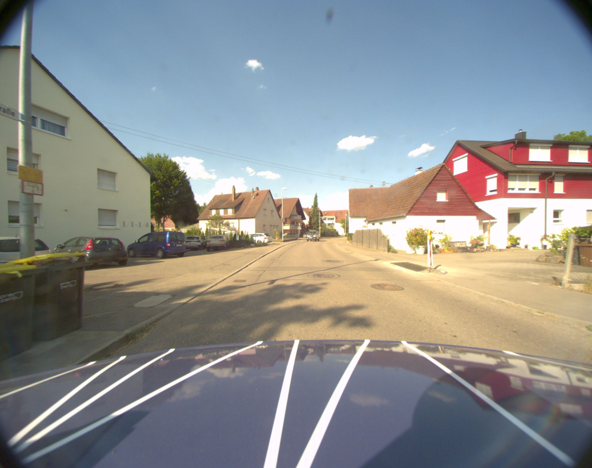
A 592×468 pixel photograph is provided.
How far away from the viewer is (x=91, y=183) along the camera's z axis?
13.5 meters

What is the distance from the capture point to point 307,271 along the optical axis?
963cm

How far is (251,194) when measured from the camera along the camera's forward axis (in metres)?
40.1

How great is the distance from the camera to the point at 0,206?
10139 mm

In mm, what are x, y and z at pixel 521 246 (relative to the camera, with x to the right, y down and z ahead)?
(19546, 851, 18104)

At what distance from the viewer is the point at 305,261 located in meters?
12.8

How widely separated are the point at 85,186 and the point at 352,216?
3259 centimetres

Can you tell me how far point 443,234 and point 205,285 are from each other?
17.7 m

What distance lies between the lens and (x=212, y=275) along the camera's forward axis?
8142 millimetres

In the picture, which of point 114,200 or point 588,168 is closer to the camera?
point 114,200

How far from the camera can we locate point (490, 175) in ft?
57.8

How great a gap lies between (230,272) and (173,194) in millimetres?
45392

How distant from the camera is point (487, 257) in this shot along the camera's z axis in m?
14.9

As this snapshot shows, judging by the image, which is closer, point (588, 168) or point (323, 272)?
point (323, 272)

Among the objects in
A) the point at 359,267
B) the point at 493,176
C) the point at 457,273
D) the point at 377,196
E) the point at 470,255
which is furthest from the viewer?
the point at 377,196

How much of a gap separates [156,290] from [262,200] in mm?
32471

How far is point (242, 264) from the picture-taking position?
1085 centimetres

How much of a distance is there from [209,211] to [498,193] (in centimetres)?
4136

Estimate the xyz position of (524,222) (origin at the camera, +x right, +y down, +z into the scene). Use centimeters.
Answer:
(1958, -117, 1794)

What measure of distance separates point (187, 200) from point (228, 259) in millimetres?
46228

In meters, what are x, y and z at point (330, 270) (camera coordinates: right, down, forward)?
(1.55, 1.61, 9.72)

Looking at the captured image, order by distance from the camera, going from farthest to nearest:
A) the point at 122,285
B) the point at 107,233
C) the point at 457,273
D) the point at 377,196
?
the point at 377,196
the point at 107,233
the point at 457,273
the point at 122,285

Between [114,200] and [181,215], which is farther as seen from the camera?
[181,215]
